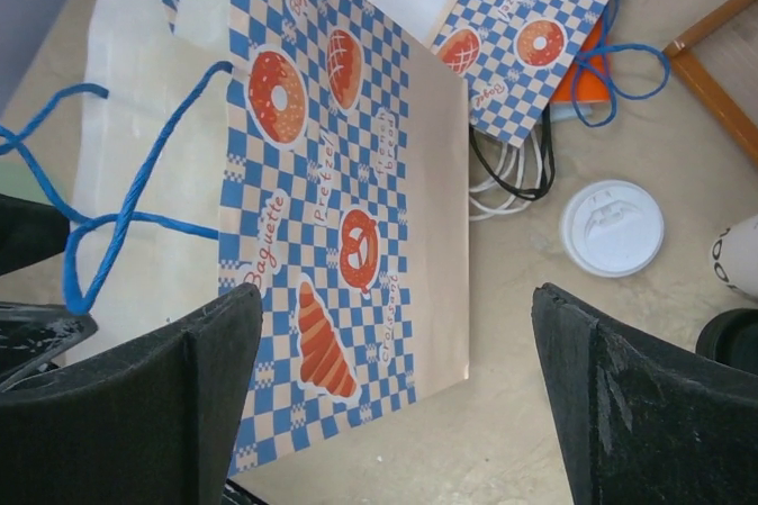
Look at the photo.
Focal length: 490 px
The white lid sits 35 centimeters from the gripper's fingertips.
